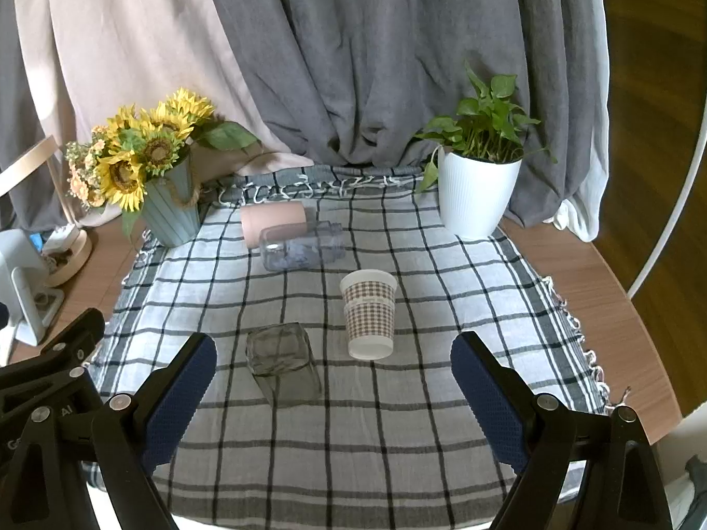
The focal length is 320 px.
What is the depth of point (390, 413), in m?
0.31
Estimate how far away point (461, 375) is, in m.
0.10
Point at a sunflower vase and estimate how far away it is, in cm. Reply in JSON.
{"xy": [168, 208], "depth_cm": 49.6}
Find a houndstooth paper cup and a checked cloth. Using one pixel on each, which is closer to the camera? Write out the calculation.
Houndstooth paper cup: pixel (367, 290), depth: about 36.5 cm
Checked cloth: pixel (390, 456), depth: about 27.3 cm
Depths: 27.3 < 36.5
Closer: checked cloth
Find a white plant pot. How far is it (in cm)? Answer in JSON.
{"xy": [473, 189], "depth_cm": 43.7}
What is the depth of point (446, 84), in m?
0.51
